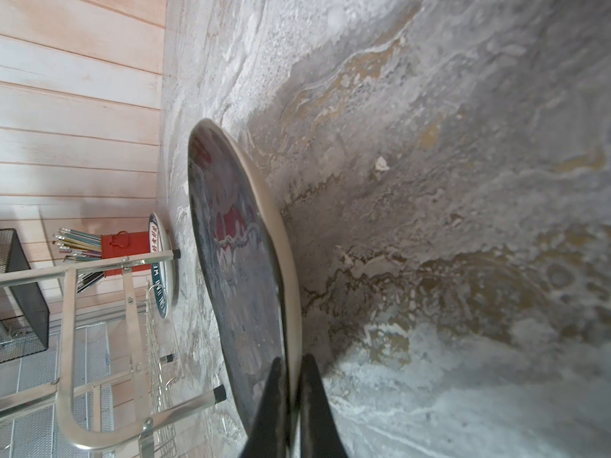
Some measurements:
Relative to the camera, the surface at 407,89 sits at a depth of 0.098 m.
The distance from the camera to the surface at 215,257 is 0.175 m.
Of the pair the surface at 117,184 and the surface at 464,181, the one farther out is the surface at 117,184.
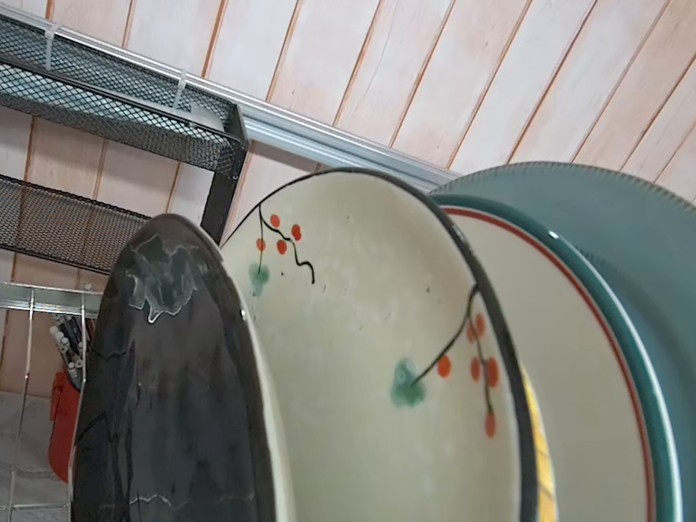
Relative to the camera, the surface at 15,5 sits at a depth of 0.430 m.
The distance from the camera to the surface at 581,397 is 0.161 m.
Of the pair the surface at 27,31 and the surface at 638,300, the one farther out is the surface at 27,31.
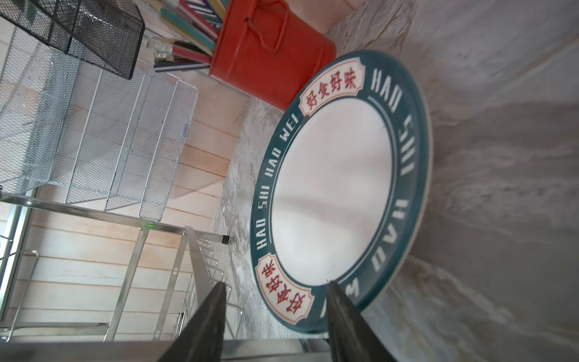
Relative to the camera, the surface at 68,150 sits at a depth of 0.473 m.
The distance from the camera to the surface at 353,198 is 0.139 m.
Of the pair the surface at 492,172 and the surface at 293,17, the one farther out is the surface at 293,17.
